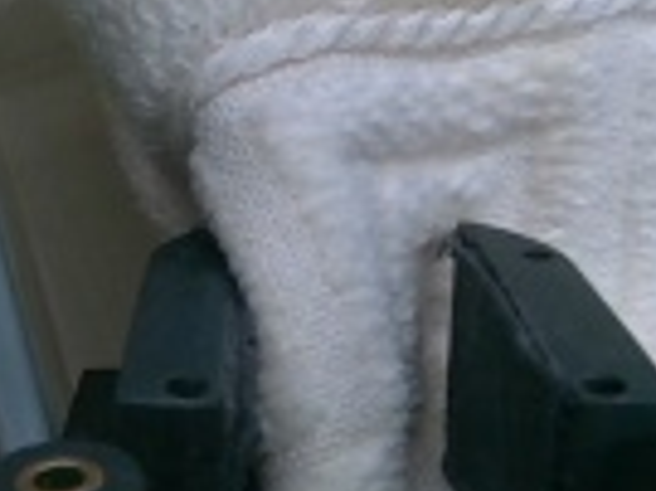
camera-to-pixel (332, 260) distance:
9.3 centimeters
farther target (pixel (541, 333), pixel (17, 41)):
Pixel (17, 41)
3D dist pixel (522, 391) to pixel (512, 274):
1.4 centimeters
